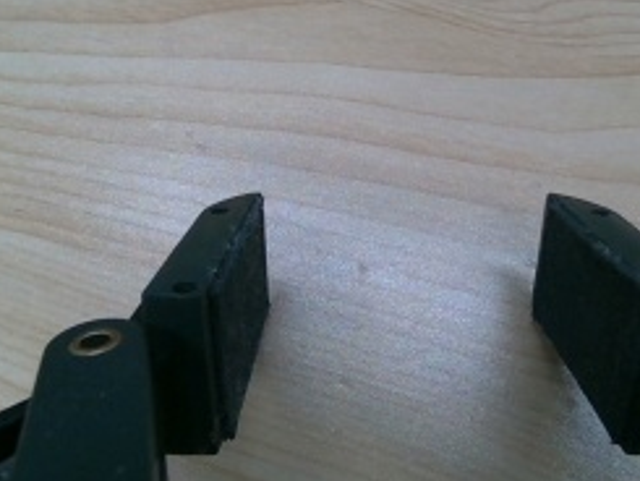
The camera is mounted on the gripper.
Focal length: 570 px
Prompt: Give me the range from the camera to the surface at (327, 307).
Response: 112 mm

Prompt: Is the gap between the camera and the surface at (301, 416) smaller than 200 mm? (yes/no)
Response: Yes

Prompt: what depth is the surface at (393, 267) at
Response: 115 mm

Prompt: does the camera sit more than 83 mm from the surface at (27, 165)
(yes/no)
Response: Yes

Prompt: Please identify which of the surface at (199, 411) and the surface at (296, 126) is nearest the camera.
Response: The surface at (199, 411)

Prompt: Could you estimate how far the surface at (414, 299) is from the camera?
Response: 112 mm

